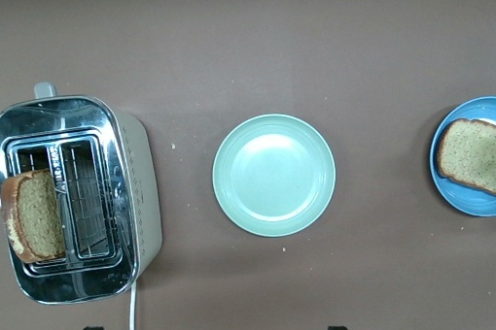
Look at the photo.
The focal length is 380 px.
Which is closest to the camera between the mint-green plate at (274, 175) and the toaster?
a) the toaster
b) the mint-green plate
a
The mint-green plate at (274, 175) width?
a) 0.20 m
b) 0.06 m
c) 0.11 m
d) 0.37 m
a
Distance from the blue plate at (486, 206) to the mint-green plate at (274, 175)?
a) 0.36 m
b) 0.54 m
a
